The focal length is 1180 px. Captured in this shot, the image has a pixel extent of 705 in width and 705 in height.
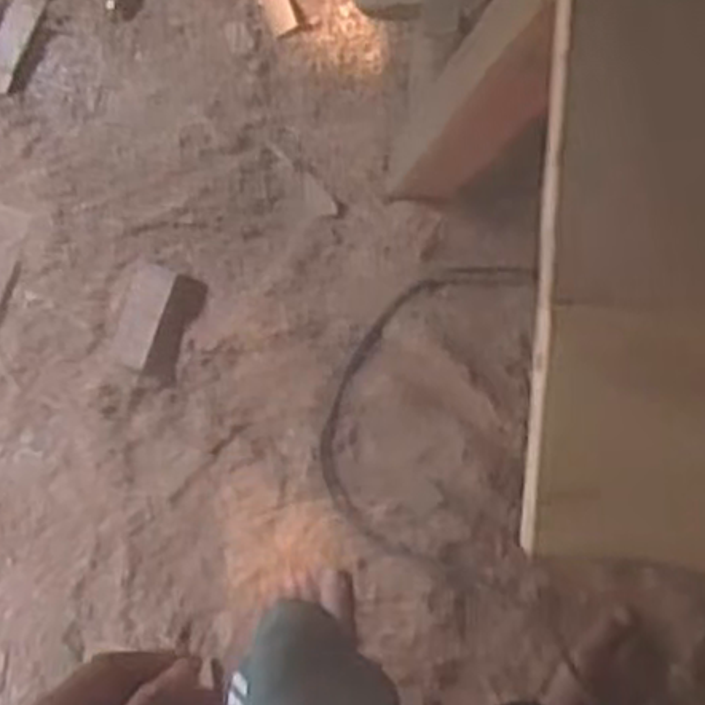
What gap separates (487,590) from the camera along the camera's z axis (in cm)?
121.5

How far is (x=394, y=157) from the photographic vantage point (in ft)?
3.79

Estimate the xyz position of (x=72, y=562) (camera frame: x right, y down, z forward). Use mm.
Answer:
(-288, 216, 1219)

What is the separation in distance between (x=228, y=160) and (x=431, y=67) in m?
0.27

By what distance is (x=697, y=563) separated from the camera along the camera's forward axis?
1.514 ft

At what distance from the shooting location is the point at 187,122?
117.5 centimetres

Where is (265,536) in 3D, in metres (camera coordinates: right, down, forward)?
(-0.089, 0.189, 1.219)

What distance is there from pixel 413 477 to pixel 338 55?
0.43 meters

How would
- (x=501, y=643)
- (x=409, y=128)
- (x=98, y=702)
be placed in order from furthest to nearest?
(x=501, y=643) → (x=409, y=128) → (x=98, y=702)

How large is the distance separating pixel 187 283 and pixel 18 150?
0.21 metres

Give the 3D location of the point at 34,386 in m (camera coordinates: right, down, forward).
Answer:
(-0.327, 0.035, 1.212)

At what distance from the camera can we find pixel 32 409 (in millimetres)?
1220

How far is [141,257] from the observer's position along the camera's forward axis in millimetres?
1183

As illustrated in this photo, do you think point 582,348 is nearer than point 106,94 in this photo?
Yes

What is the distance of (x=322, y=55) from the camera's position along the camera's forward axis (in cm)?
115.3

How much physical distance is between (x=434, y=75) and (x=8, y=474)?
60.3 cm

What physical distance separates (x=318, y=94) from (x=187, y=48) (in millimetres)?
137

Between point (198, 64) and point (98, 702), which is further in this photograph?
point (198, 64)

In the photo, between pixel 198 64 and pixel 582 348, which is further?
pixel 198 64

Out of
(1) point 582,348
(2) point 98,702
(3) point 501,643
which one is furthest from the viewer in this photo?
(3) point 501,643

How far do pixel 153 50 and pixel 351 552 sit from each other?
0.54 m

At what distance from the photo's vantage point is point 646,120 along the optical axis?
45.5 cm

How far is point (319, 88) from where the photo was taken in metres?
1.17
